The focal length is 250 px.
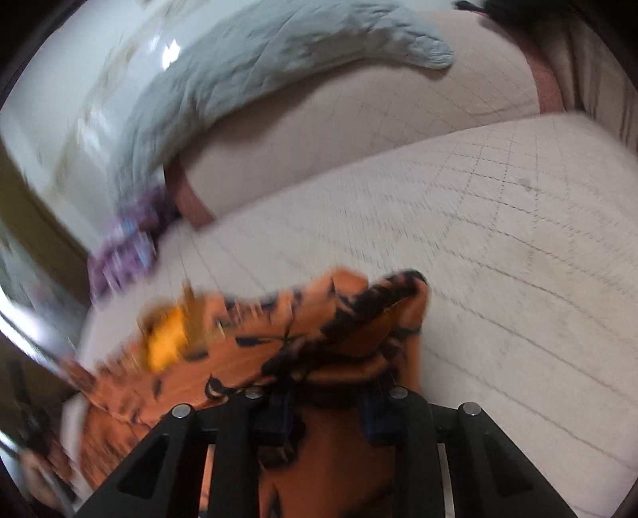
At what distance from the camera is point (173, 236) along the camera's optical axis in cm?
45.5

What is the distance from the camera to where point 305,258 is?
22.1 centimetres

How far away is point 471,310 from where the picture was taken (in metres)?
0.13

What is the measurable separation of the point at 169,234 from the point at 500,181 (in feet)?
1.94

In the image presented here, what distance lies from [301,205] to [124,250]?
0.38 m

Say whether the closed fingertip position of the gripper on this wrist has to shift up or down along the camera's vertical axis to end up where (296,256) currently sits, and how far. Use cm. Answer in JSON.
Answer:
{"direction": "up", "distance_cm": 5.9}

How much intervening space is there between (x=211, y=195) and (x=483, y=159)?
41.2 centimetres

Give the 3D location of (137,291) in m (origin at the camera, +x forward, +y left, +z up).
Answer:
(0.385, 0.368, -0.021)

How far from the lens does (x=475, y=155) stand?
0.21 m

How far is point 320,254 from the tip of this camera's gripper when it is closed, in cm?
10.5

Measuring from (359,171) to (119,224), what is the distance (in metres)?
0.46

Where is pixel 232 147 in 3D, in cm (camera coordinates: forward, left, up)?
(32.1, 14.1, 20.7)

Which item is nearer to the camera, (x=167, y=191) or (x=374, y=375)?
(x=374, y=375)

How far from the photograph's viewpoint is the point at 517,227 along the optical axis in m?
0.14

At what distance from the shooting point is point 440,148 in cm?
24.4

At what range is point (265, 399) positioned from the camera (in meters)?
0.07

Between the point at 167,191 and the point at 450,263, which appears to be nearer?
the point at 450,263

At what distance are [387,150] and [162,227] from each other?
478 millimetres

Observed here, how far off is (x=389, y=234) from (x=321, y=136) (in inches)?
8.31

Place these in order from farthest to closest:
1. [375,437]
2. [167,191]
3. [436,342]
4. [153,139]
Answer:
[167,191] > [153,139] > [436,342] > [375,437]

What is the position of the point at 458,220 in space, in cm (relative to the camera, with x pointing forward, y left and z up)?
(17.0, -10.7, 4.8)

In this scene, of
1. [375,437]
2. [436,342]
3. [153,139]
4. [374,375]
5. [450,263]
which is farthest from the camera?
[153,139]

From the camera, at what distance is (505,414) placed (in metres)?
0.09

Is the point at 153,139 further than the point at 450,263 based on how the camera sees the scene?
Yes

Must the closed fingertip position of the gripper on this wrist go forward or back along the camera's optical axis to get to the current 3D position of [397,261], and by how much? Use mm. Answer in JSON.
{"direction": "forward", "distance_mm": 45}

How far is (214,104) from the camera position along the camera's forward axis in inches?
9.31

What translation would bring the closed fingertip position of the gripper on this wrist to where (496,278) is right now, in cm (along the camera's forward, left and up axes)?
(0.1, -11.0, 3.8)
